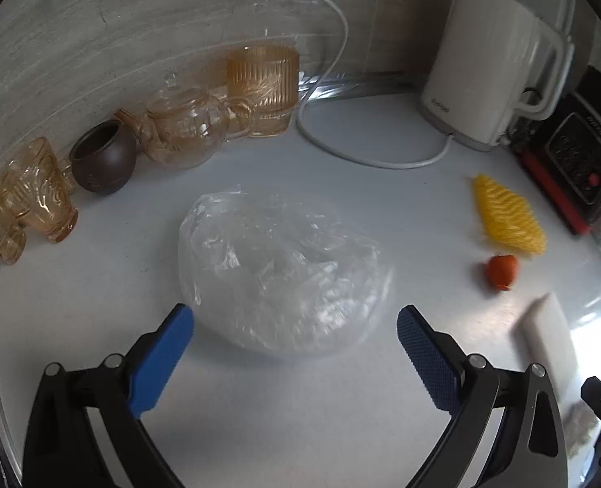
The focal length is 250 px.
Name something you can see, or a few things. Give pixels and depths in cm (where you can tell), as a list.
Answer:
- dark brown round pot (103,158): 15.9 cm
- clear glass teapot (180,132)
- crumpled clear plastic bag (282,277)
- white table (258,403): 12.3 cm

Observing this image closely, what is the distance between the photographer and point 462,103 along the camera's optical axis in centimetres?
25.3

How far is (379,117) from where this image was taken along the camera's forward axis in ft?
0.97

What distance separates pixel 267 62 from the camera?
0.615 ft

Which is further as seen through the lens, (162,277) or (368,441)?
(162,277)

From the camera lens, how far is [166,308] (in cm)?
14.8

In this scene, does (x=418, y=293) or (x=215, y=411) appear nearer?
(x=215, y=411)

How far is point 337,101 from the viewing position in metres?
0.31

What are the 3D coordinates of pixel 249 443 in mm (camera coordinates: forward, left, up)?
(109, 29, -114)

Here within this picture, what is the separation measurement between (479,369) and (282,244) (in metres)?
0.12

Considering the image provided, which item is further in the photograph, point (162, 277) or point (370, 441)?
point (162, 277)

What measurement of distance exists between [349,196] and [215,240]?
0.12m

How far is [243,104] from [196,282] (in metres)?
0.18

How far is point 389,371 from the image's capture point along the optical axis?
5.39 inches

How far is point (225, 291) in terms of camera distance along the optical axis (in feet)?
0.41

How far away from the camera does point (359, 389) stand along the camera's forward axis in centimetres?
13.1

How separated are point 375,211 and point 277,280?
117mm

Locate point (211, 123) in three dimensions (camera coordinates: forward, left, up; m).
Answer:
(0.201, 0.081, 0.110)
